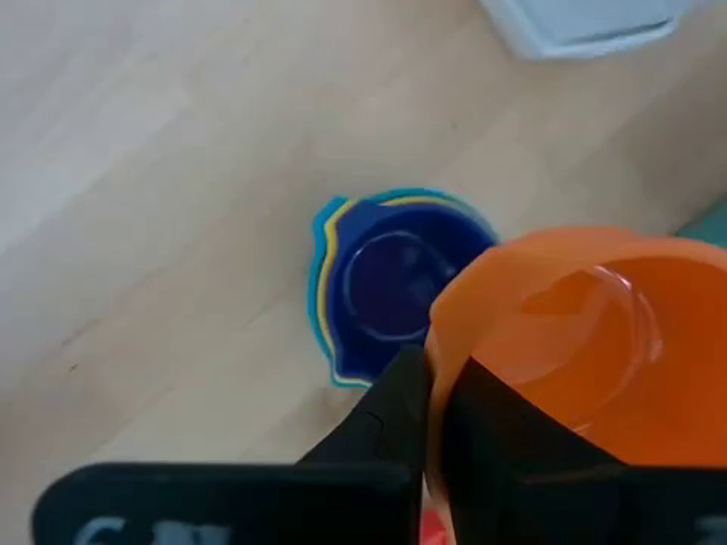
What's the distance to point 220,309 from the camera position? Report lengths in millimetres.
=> It's roughly 240 millimetres from the lens.
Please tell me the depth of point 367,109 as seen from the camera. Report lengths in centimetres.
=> About 24.3 centimetres.
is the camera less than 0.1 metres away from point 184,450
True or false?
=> False
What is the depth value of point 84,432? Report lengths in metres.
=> 0.235 metres or so.
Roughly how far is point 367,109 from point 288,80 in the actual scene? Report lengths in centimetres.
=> Somewhere around 4.0 centimetres.
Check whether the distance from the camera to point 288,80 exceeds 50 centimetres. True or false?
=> False
